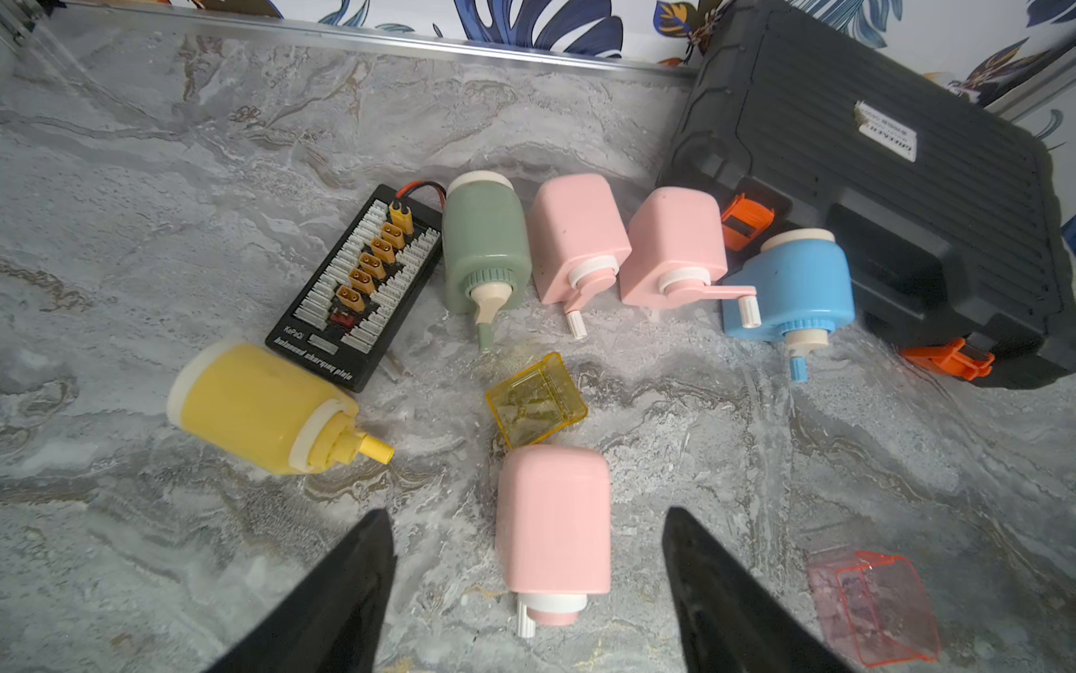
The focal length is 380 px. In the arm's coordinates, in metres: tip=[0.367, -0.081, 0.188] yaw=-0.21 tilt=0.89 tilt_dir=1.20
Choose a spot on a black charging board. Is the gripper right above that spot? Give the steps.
Black charging board: pixel (334, 349)
Going straight down, the gripper lands at: (481, 505)
Error right in the image ~ -0.104 m
Error up in the image ~ 0.091 m
Image right, in the arm's axes = (cos(yaw), sin(yaw)) = (cos(-0.21), sin(-0.21)) = (0.978, -0.208)
Image up, in the arm's axes = (-sin(yaw), cos(yaw)) = (0.208, 0.978)
Move = error right * image right + error up * image up = -0.104 * (0.978, -0.208) + 0.091 * (0.208, 0.978) = (-0.083, 0.111) m
Target = tip + move = (0.367, -0.081) + (-0.083, 0.111) = (0.284, 0.030) m
Distance to move = sqrt((-0.083)**2 + 0.111**2) = 0.139 m
Lined up (within 0.02 m)? 0.139 >= 0.02, so no
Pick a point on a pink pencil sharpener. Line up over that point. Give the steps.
Pink pencil sharpener: pixel (555, 492)
Going straight down, the gripper lands at: (481, 505)
Error right in the image ~ 0.032 m
Error up in the image ~ 0.008 m
Image right, in the arm's axes = (cos(yaw), sin(yaw)) = (cos(-0.21), sin(-0.21)) = (0.978, -0.208)
Image up, in the arm's axes = (-sin(yaw), cos(yaw)) = (0.208, 0.978)
Move = error right * image right + error up * image up = 0.032 * (0.978, -0.208) + 0.008 * (0.208, 0.978) = (0.033, 0.001) m
Target = tip + move = (0.367, -0.081) + (0.033, 0.001) = (0.400, -0.080) m
Distance to move = sqrt(0.033**2 + 0.001**2) = 0.033 m
Lined up already (within 0.02 m)? 0.033 >= 0.02, so no
